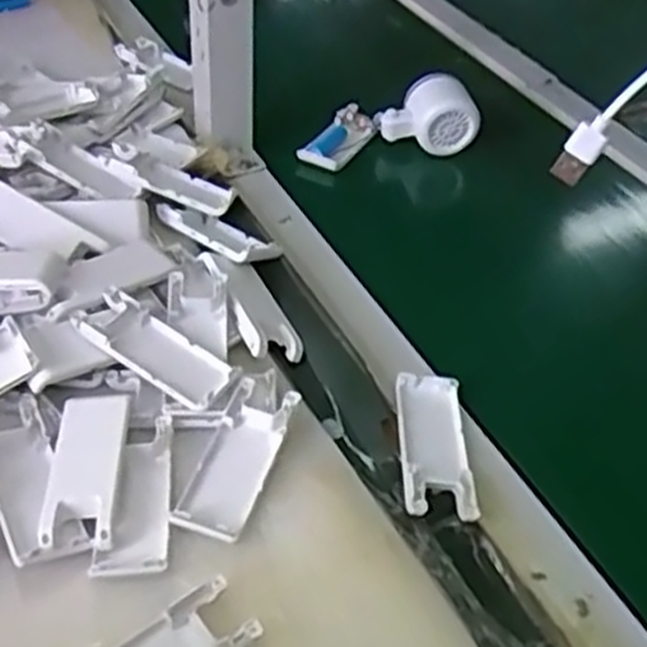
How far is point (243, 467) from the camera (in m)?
0.484
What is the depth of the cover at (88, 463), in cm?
48.2
